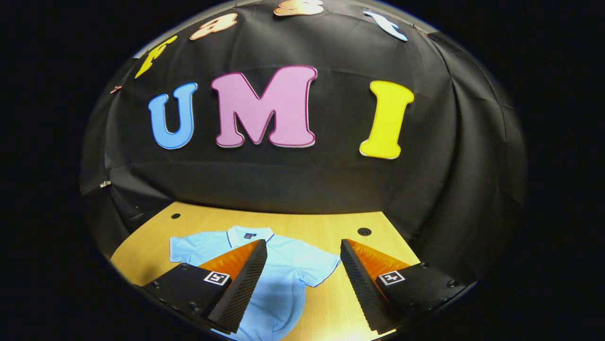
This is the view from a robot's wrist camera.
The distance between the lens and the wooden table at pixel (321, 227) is 55.6 cm.
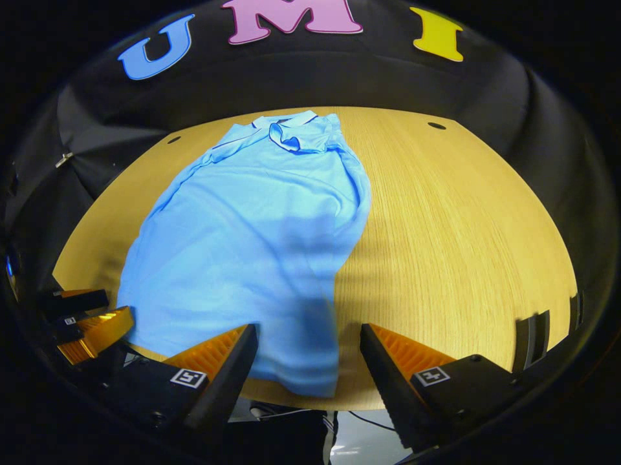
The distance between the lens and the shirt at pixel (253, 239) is 21.3 cm.
